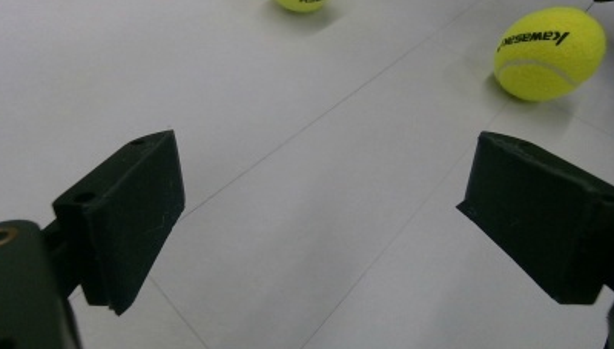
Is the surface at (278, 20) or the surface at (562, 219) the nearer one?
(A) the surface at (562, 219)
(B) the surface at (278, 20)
A
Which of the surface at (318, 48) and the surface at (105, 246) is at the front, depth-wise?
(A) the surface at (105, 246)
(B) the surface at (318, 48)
A
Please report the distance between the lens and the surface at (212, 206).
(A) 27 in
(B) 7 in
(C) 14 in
B
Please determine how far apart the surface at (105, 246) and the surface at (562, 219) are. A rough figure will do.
4 in.
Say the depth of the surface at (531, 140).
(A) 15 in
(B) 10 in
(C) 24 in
B
